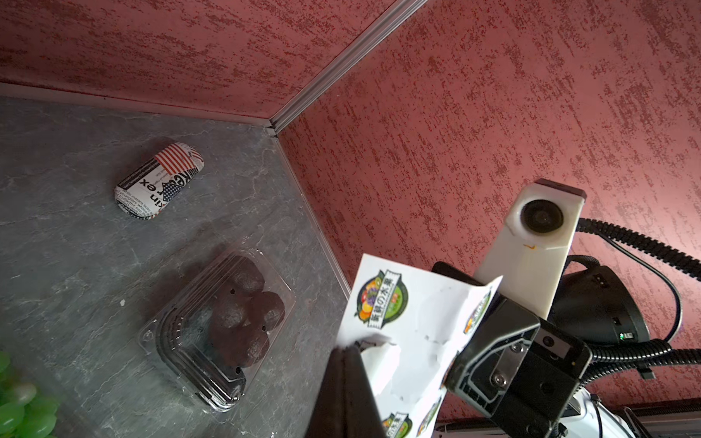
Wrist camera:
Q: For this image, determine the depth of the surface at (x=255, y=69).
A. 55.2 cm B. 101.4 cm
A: A
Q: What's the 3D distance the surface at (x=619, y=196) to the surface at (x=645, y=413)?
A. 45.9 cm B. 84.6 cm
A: A
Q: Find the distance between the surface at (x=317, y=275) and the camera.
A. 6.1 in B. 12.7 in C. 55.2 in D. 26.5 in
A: D
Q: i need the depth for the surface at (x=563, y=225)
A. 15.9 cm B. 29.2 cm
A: A
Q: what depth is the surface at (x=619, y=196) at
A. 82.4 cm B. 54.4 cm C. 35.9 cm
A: B
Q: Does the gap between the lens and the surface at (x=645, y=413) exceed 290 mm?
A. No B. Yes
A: B
